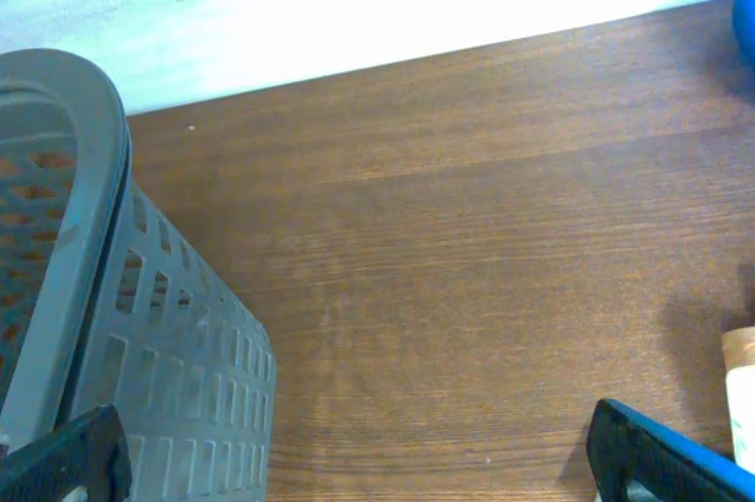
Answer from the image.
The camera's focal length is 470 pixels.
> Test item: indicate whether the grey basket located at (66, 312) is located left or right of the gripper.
left
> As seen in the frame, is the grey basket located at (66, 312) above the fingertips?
yes
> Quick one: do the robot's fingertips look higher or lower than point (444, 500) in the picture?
higher
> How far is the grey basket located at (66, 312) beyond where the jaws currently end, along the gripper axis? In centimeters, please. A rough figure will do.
5
